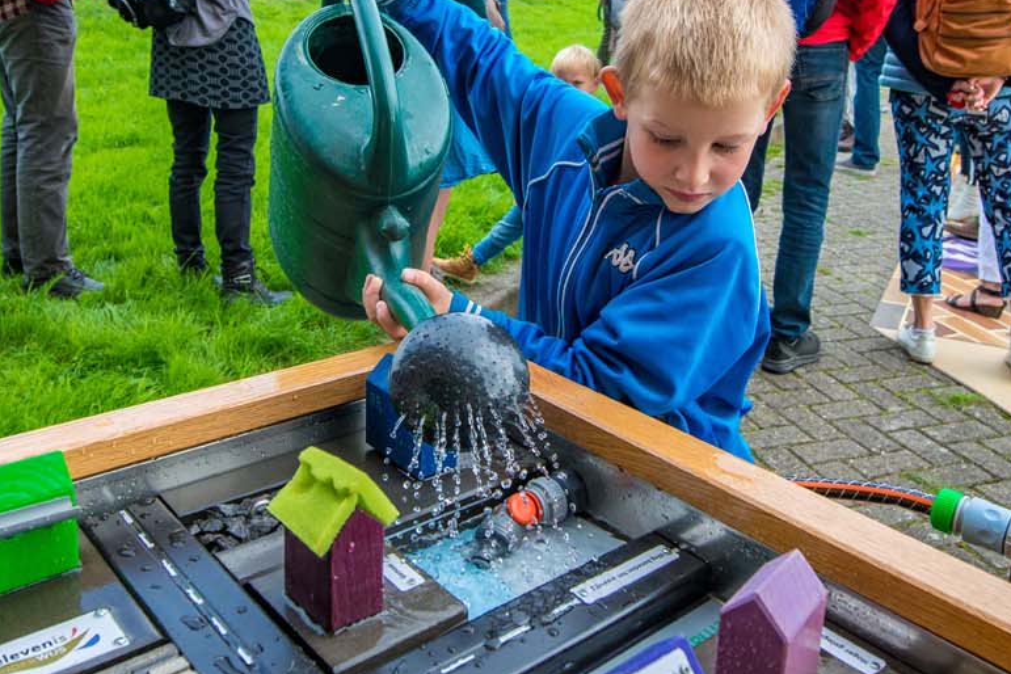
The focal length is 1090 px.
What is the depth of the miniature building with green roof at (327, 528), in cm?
97.3
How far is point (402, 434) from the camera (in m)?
1.379
